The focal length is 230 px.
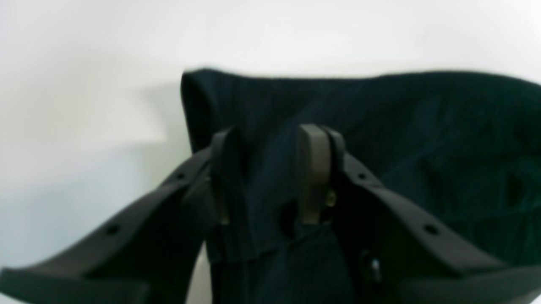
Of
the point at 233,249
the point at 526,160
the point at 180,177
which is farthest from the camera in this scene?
the point at 526,160

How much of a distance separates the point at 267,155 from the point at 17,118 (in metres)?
0.181

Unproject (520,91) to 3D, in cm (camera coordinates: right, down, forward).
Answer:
(20.5, -5.3, 18.7)

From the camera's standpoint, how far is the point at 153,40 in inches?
6.91

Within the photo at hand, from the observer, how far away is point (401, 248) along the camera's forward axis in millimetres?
63

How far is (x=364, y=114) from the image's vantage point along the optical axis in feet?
0.508

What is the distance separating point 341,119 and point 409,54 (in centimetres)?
10.0

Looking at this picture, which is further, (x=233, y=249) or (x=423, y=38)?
(x=423, y=38)

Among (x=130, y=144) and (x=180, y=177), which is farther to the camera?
(x=130, y=144)

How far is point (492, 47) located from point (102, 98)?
1.064 feet

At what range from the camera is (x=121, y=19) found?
0.176 metres

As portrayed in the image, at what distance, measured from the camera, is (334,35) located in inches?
7.45

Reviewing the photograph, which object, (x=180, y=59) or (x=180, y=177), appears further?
(x=180, y=59)

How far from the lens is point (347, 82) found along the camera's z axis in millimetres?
156

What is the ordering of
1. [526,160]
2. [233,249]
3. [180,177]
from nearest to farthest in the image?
[180,177]
[233,249]
[526,160]

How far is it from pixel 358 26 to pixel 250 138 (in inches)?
5.48

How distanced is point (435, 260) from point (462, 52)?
0.726 feet

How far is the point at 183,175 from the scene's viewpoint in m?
0.087

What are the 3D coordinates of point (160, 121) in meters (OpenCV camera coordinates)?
(-0.083, -0.024, 0.167)

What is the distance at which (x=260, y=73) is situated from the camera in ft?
0.587

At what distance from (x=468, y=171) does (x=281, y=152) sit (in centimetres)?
13.8

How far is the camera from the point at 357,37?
190mm

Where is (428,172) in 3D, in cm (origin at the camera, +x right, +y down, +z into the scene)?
(10.3, 1.2, 15.4)
